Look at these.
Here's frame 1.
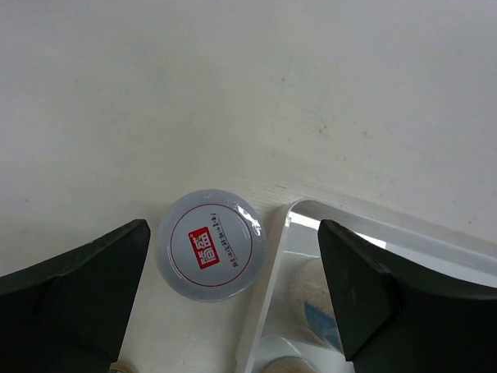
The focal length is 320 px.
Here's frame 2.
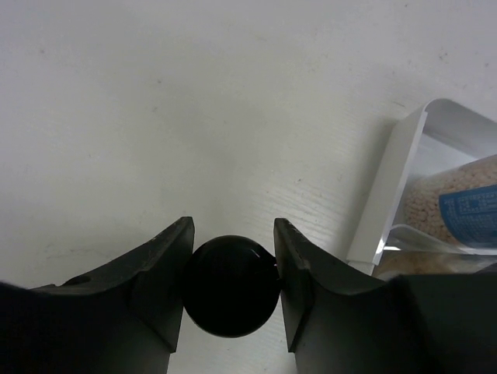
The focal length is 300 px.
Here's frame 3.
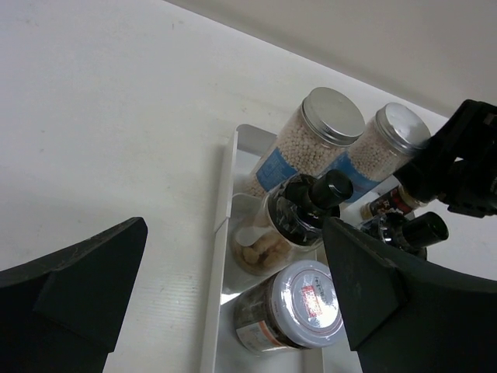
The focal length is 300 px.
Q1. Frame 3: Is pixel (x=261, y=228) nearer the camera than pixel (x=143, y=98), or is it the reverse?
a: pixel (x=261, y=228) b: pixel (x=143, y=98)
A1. a

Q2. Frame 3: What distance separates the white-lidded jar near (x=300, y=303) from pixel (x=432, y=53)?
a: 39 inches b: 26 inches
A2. b

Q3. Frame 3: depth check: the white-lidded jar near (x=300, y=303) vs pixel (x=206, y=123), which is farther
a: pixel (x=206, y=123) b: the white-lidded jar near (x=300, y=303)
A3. a

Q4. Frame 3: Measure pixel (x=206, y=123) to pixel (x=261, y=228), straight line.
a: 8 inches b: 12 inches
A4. a

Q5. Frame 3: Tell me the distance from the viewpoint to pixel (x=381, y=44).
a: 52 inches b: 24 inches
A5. b

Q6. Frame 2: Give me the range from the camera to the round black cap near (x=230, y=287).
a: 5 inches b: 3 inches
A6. a

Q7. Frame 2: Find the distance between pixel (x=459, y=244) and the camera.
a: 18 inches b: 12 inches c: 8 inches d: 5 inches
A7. c

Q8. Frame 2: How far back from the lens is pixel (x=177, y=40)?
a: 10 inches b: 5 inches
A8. a

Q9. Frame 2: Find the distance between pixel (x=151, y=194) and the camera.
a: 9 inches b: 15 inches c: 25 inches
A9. a

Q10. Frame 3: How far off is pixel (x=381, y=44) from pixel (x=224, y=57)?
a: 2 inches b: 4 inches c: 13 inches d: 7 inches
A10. c

